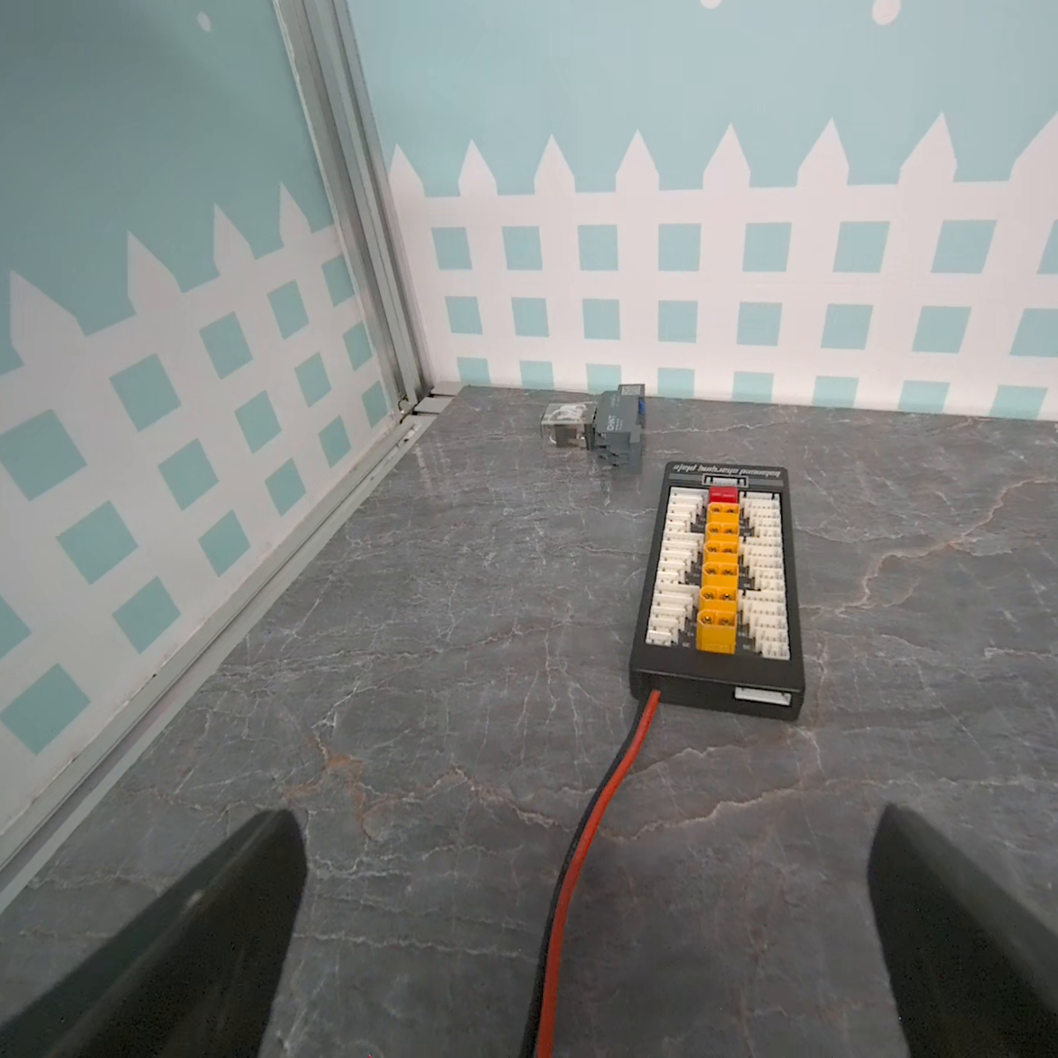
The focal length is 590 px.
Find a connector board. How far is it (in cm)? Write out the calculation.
Location: (719, 604)
Opposite edges: (647, 575), (796, 595)
Size in the image = sqrt((796 - 647)**2 + (595 - 575)**2) = 150 px
True size ~ 6.5 cm
Distance = focal length * true size / size in the image = 590 * 6.5 / 150 = 25.6 cm
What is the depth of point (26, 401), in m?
0.266
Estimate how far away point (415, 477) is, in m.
0.382
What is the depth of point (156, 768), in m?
0.239
